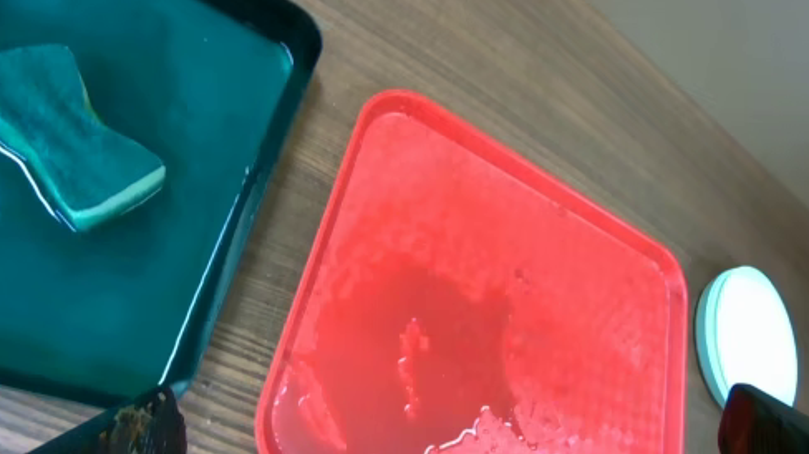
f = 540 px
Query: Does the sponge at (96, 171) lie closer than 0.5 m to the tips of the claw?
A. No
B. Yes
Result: B.
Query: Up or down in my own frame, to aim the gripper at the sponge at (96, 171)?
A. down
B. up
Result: A.
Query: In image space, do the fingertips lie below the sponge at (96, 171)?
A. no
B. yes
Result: B.
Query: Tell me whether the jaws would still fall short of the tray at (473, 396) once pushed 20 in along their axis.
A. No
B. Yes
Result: A.
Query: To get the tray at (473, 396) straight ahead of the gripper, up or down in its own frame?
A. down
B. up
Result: A.
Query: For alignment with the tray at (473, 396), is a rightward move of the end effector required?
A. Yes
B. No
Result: A.
